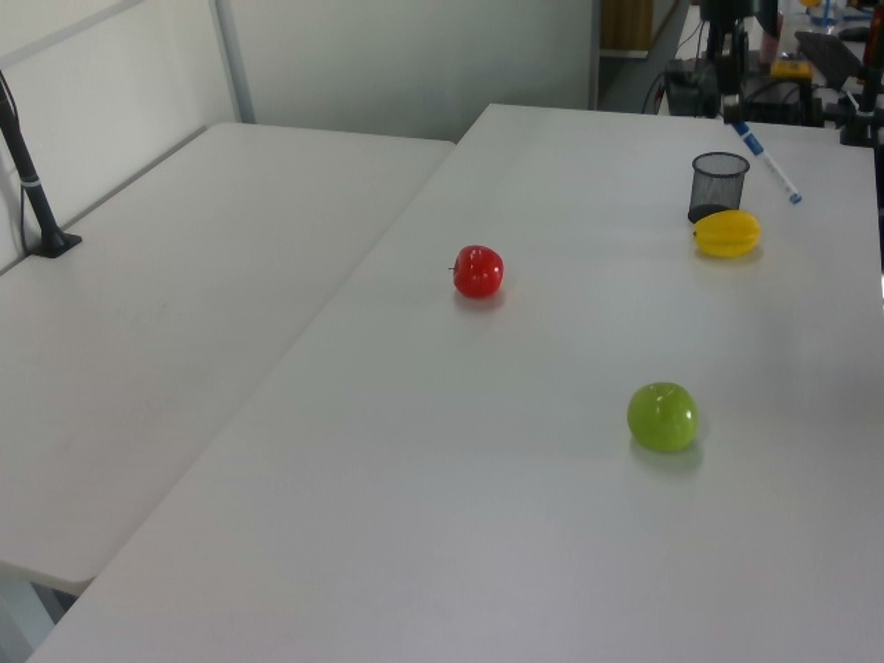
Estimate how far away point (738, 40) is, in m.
1.021
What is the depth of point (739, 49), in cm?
102.8
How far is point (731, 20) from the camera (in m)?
1.003
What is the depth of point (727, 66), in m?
1.015
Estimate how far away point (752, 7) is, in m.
0.999
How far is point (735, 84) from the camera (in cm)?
102.7
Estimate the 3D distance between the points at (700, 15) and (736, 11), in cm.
4.7
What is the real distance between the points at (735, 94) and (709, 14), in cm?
10.3
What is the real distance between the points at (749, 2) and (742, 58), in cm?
6.6
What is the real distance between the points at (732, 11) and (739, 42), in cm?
4.2
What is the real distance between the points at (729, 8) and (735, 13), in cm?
0.8
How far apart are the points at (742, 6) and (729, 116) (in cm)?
13.3
